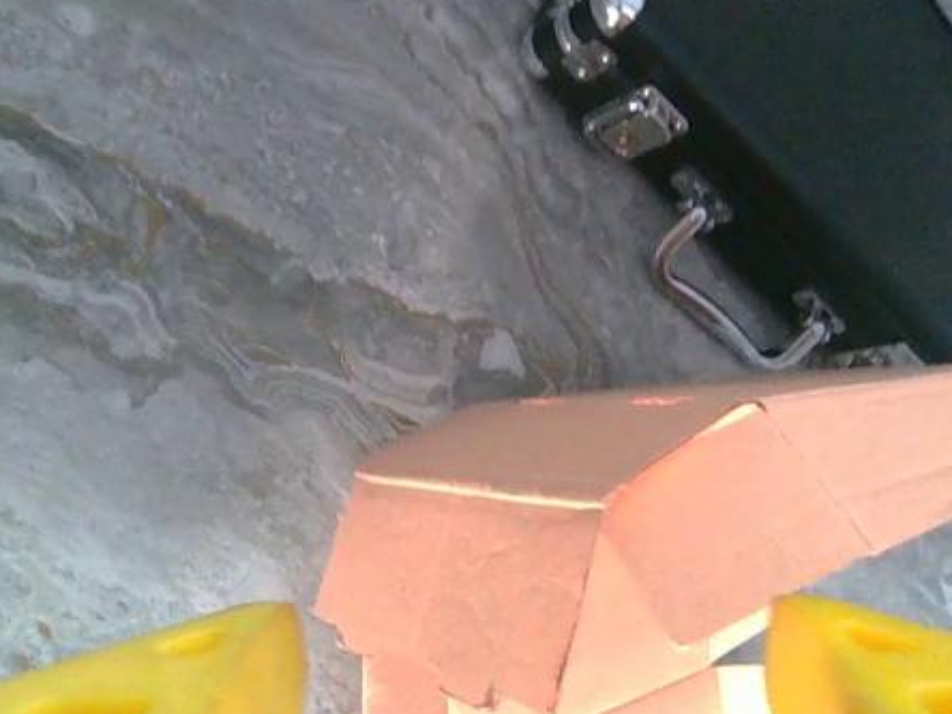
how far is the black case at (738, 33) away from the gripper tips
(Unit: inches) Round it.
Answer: Approximately 12 in
